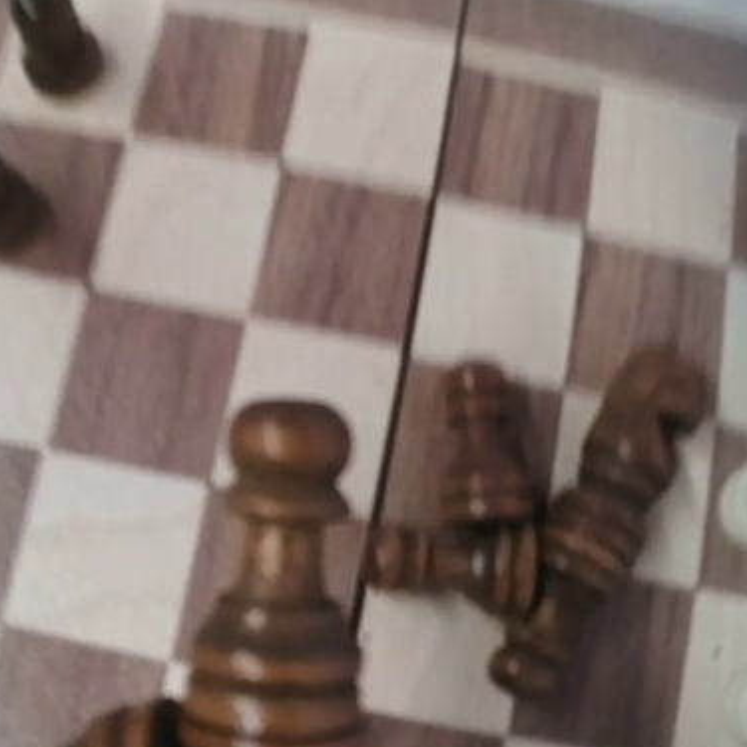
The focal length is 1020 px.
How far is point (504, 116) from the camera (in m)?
0.190
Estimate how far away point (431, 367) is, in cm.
17.9
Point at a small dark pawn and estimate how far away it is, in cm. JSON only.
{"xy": [60, 50], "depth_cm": 17.9}
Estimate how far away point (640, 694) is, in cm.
16.5
